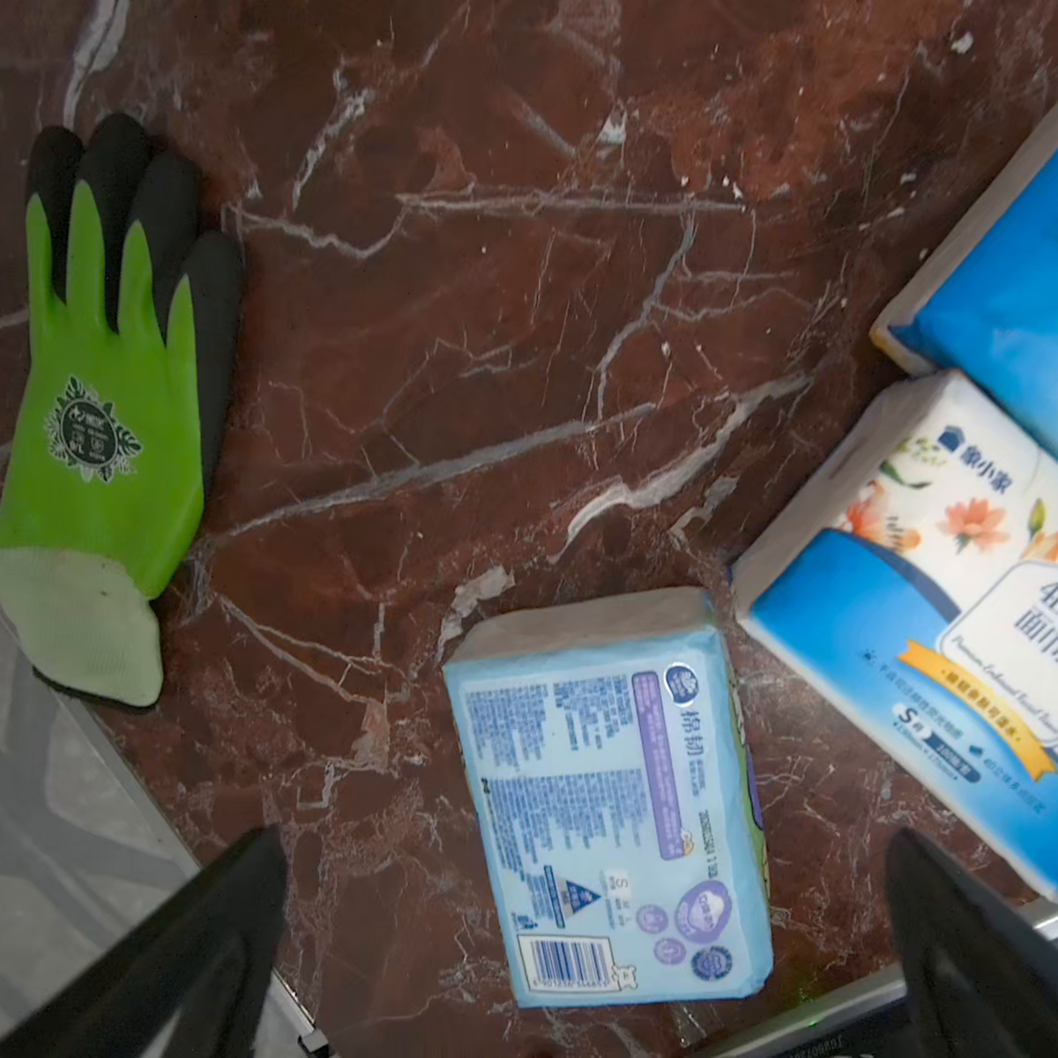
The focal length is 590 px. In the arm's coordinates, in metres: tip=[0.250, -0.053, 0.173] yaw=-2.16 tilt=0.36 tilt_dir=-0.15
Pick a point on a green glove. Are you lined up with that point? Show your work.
Green glove: at (132, 288)
Spot straight below the gripper: (642, 634)
Offset right in the picture ≈ -0.215 m
Offset up in the picture ≈ 0.120 m
Picture right, in the arm's axes = (cos(yaw), sin(yaw)) = (cos(-2.16), sin(-2.16)) = (-0.556, -0.831)
Picture up, in the arm's axes = (-sin(yaw), cos(yaw)) = (0.831, -0.556)
Move = offset right * picture right + offset up * picture up = -0.215 * (-0.556, -0.831) + 0.120 * (0.831, -0.556) = (0.219, 0.112) m
Target = tip + move = (0.250, -0.053) + (0.219, 0.112) = (0.469, 0.059) m
Distance to move = sqrt(0.219^2 + 0.112^2) = 0.246 m
Lined up (within 0.02 m)? 0.246 >= 0.02, so no
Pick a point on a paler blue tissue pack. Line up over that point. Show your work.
Paler blue tissue pack: at (591, 692)
Spot straight below the gripper: (642, 634)
Offset right in the picture ≈ -0.017 m
Offset up in the picture ≈ -0.019 m
Picture right, in the arm's axes = (cos(yaw), sin(yaw)) = (cos(-2.16), sin(-2.16)) = (-0.556, -0.831)
Picture up, in the arm's axes = (-sin(yaw), cos(yaw)) = (0.831, -0.556)
Move = offset right * picture right + offset up * picture up = -0.017 * (-0.556, -0.831) + (-0.019) * (0.831, -0.556) = (-0.006, 0.025) m
Target = tip + move = (0.250, -0.053) + (-0.006, 0.025) = (0.244, -0.028) m
Distance to move = sqrt((-0.006)^2 + 0.025^2) = 0.026 m
Lined up already (within 0.02 m)? 0.026 >= 0.02, so no
